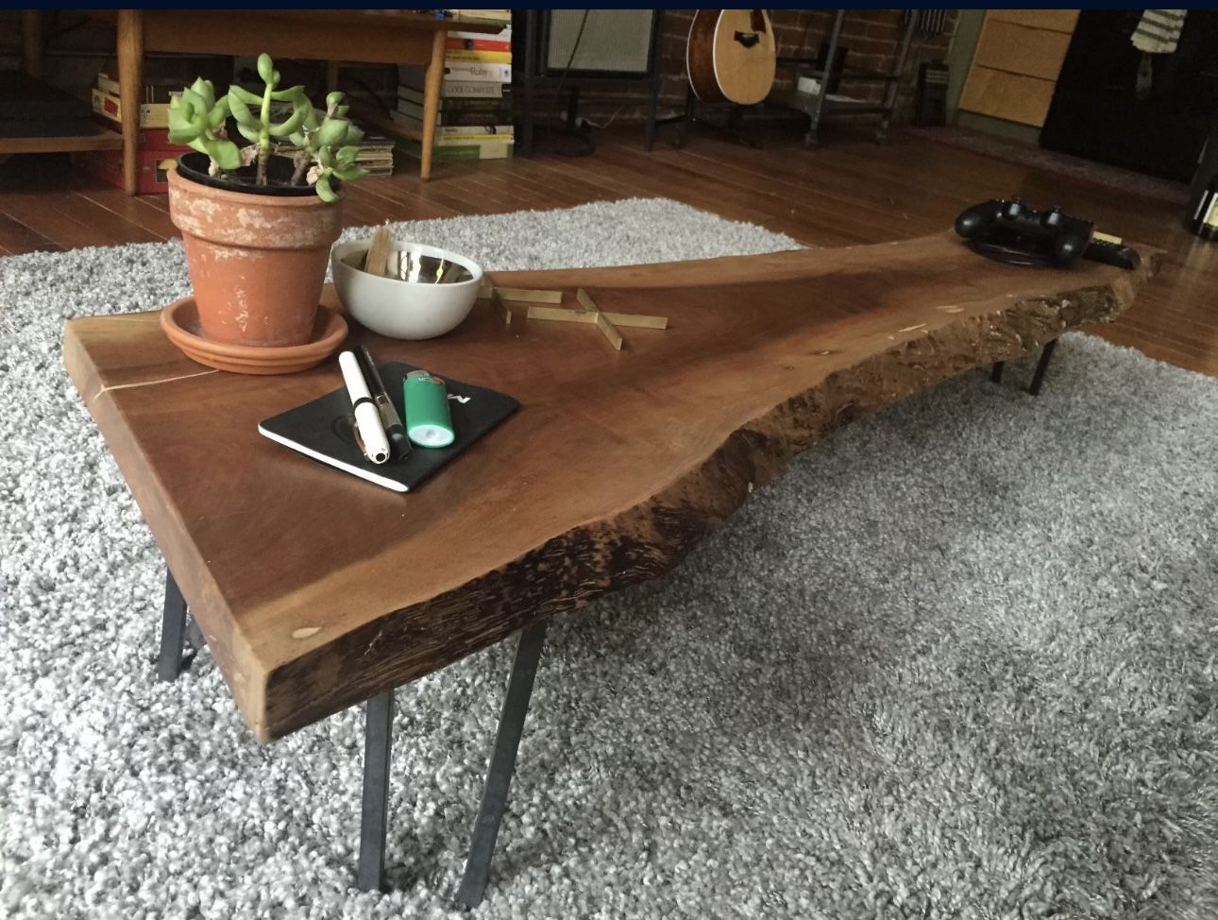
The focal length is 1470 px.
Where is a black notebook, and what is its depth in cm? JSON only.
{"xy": [339, 431], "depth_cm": 88.6}
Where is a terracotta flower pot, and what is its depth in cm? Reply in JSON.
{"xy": [253, 260], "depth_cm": 89.8}
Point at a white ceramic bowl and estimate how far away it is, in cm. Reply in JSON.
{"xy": [402, 295], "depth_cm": 99.9}
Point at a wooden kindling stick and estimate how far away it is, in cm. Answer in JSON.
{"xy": [599, 317], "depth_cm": 112.8}
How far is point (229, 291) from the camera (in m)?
0.914
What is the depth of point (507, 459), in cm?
90.1
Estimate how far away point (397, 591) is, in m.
0.776
